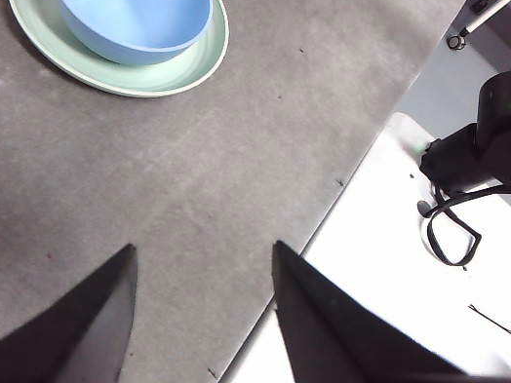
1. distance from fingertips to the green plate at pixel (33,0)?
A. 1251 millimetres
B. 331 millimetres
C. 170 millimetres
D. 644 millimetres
B
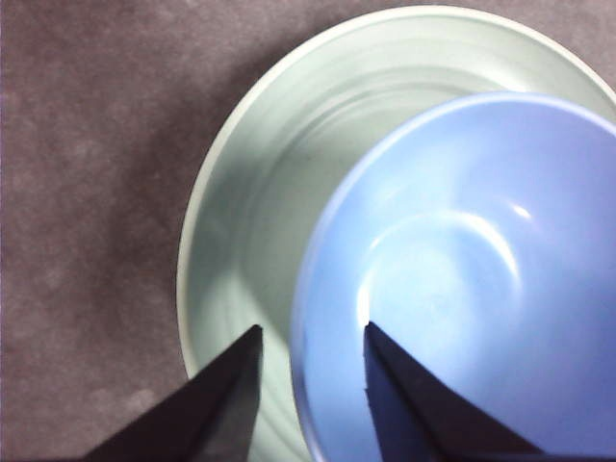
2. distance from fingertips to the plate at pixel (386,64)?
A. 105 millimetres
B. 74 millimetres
A
